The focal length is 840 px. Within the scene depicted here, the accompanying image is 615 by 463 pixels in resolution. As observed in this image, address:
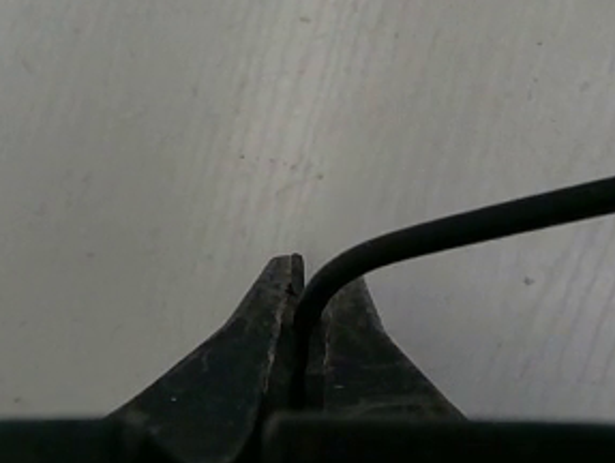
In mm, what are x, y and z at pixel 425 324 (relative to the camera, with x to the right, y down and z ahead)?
(25, 19, 177)

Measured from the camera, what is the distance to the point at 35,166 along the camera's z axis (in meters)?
0.182

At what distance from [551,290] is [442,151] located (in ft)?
0.122

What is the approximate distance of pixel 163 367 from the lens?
18.2 centimetres

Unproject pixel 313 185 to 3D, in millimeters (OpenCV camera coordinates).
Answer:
(2, -10, 177)

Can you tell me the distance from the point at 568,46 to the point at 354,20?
1.78 inches

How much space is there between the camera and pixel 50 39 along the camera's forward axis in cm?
18.0

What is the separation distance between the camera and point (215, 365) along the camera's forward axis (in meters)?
0.098

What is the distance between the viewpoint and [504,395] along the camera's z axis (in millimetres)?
177

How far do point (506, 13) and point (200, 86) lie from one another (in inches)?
2.61

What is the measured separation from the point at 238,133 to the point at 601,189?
0.252 ft

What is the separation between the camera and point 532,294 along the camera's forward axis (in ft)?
0.575

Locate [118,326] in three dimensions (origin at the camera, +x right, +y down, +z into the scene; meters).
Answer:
(-0.040, 0.020, 0.182)

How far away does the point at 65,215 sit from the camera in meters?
0.182

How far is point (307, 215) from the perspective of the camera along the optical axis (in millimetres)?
178

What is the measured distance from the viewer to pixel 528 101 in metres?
0.173

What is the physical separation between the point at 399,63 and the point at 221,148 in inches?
1.64
